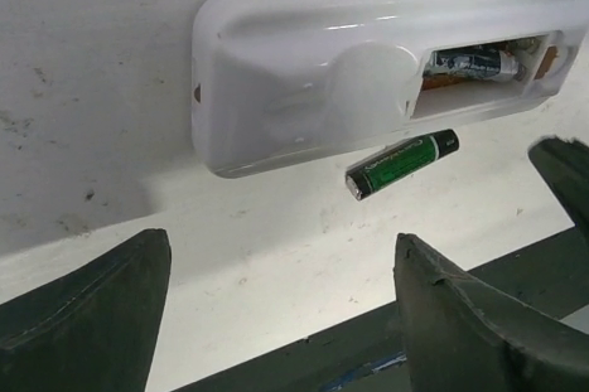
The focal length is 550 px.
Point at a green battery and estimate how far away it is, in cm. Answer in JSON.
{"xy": [408, 155], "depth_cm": 19.4}
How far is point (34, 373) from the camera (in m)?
0.075
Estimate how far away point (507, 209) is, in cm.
27.5
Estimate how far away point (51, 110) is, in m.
0.125
